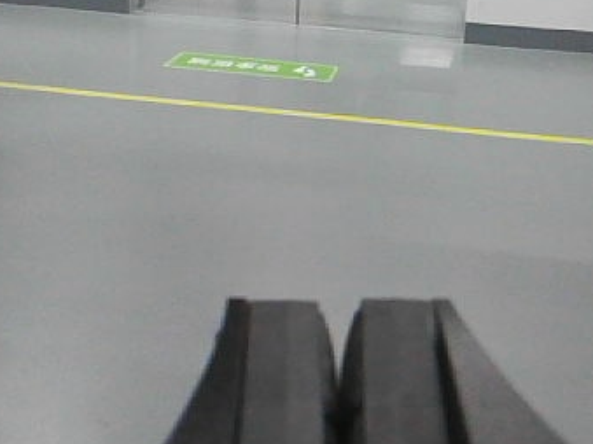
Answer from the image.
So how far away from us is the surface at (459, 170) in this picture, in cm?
266.7
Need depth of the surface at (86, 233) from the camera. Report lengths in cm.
221.5
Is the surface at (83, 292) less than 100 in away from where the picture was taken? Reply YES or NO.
YES.
